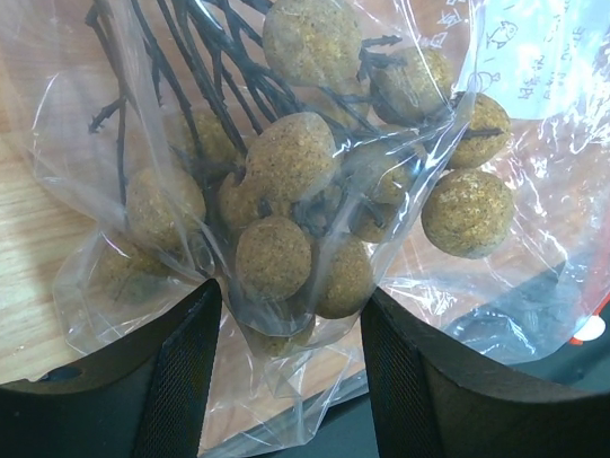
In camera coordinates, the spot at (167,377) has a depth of 85 millimetres.
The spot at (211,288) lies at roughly 134 millimetres from the camera.
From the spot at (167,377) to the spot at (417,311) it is 149 millimetres.
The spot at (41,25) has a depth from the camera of 132 millimetres.
